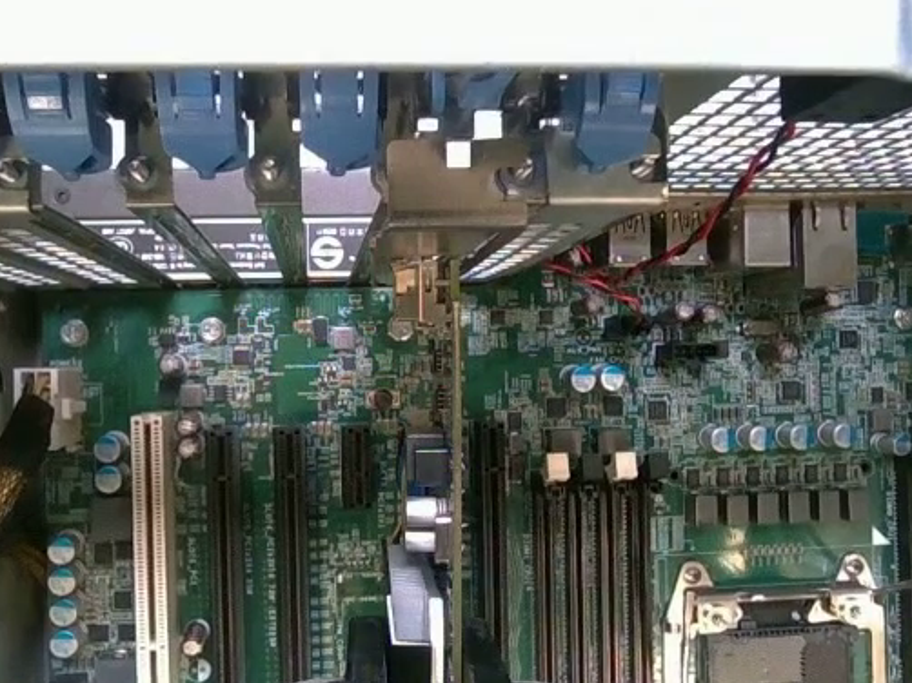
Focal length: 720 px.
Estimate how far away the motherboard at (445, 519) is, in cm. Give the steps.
True span ≈ 27.6 cm
Endpoints: (48, 519), (900, 519)
Apparent span = 900 − 48 = 852 px
Depth = focal length × true span ÷ apparent span = 720 × 27.6 ÷ 852 = 23.3 cm
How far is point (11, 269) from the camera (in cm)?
17.3
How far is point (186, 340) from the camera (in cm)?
22.2
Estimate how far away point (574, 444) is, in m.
0.23
